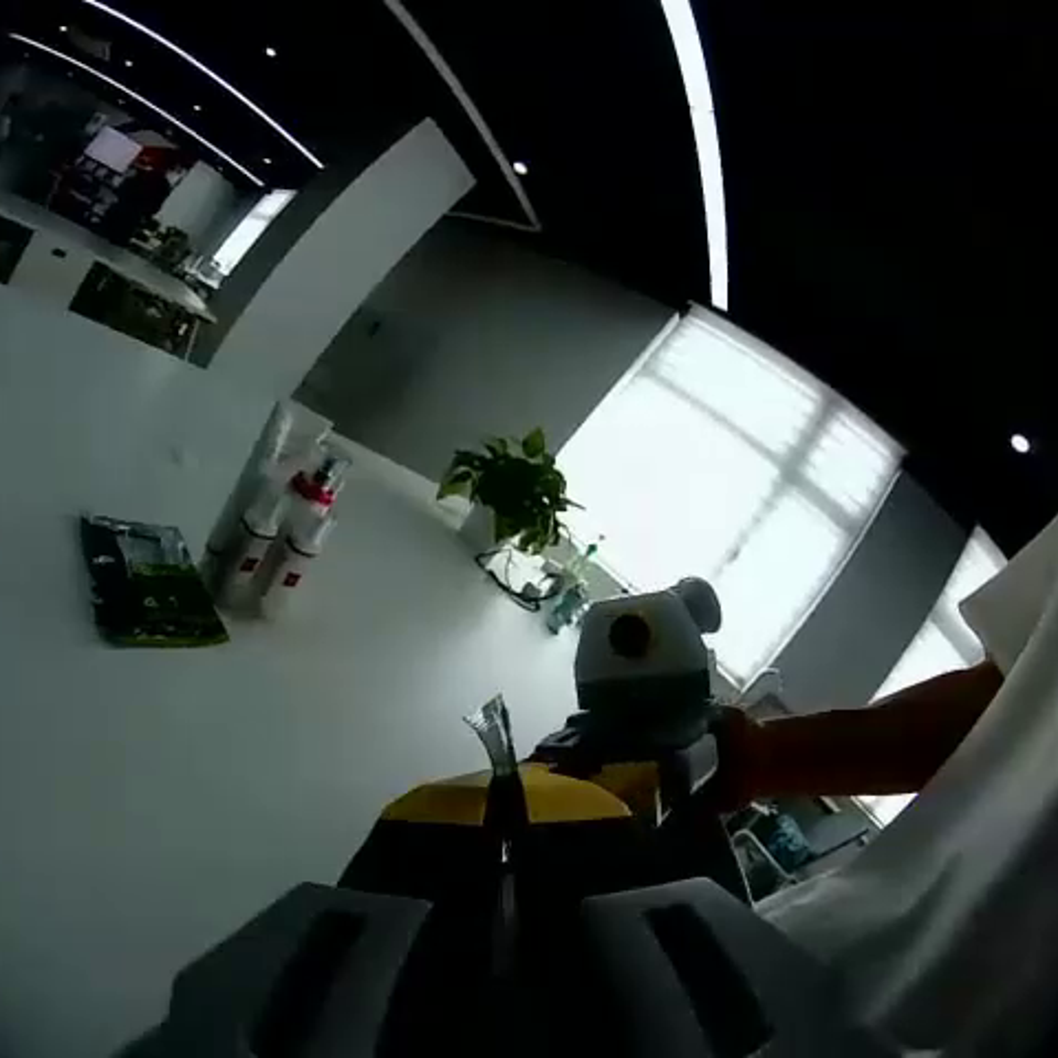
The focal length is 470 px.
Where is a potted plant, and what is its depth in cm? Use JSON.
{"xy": [514, 483], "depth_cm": 124.8}
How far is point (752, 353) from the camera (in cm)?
244.4
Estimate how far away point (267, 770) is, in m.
0.260
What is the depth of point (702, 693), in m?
0.225
